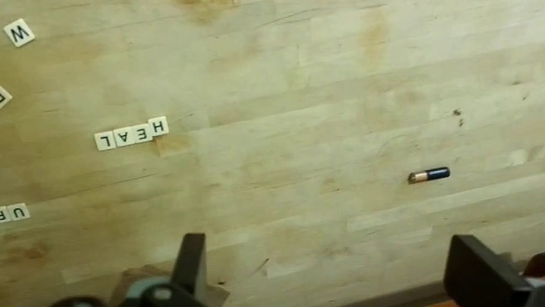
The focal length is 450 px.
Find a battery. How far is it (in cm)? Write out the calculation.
Pixel: (429, 175)
Opposite edges: (407, 179), (450, 171)
Size in the image = sqrt((450 - 407)**2 + (179 - 171)**2) = 44 px
True size ~ 5.6 cm
Depth = focal length * true size / size in the image = 450 * 5.6 / 44 = 57.3 cm
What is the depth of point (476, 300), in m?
0.14
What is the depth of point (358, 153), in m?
0.54
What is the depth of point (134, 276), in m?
0.57
